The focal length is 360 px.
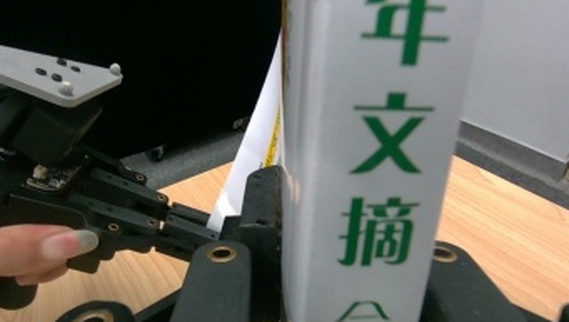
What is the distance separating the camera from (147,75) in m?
1.280

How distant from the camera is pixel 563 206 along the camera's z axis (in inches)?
47.88

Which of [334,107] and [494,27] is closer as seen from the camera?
[334,107]

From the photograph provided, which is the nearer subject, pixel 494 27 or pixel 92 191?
pixel 92 191

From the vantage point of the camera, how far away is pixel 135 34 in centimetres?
118.3

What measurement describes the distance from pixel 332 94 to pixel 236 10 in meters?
1.440

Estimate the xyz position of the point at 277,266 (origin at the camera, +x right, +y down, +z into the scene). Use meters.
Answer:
(-0.001, 0.023, 0.078)

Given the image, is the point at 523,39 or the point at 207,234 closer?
the point at 207,234

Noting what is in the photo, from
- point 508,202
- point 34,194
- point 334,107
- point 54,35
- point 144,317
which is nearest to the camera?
point 334,107

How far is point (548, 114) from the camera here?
127.1 centimetres

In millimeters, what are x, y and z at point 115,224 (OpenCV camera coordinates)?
(-89, 34, 188)

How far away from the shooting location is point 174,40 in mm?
1276

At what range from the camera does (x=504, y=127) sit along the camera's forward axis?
1420 millimetres

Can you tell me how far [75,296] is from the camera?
0.977ft

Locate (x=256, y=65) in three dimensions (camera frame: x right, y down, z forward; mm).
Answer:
(-120, -399, 1537)

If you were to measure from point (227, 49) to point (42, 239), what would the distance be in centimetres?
134.0

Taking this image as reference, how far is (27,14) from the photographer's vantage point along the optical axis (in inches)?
38.62

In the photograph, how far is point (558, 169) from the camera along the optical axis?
130.2 centimetres

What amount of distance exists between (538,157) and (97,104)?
1.552 meters

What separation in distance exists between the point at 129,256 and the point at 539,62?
1.423m

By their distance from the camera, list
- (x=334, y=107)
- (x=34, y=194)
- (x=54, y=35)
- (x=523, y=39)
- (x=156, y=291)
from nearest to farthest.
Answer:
1. (x=334, y=107)
2. (x=34, y=194)
3. (x=156, y=291)
4. (x=54, y=35)
5. (x=523, y=39)

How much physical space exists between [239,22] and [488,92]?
3.292 ft

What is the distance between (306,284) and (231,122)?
1611mm
